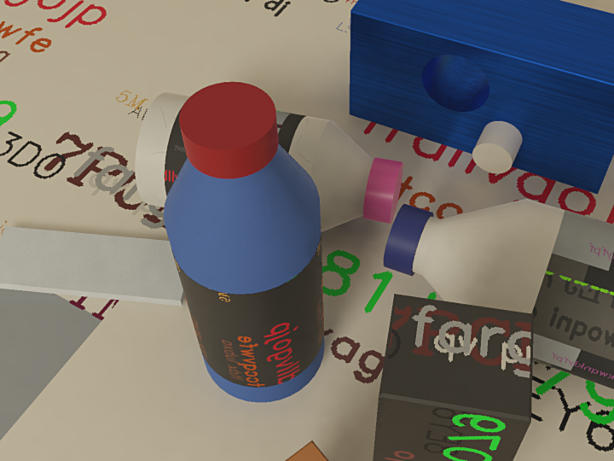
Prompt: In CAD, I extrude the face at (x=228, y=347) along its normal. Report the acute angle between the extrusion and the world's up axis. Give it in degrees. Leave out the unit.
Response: 90

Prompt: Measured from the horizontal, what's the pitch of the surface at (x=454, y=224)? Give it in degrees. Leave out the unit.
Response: 33

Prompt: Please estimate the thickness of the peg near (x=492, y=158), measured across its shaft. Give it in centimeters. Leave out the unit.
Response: 2

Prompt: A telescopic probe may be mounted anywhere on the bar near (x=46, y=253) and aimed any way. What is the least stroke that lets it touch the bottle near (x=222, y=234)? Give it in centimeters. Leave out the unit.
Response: 2

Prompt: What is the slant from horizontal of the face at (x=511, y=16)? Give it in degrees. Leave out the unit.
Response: 0

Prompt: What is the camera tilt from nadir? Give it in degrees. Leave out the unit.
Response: 37

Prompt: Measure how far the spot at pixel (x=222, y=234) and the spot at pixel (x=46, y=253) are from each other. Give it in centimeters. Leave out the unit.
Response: 17

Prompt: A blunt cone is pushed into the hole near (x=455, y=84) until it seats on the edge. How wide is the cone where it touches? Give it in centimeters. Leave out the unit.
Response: 4

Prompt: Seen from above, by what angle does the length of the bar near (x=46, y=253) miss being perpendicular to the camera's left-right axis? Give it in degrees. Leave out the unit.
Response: 80

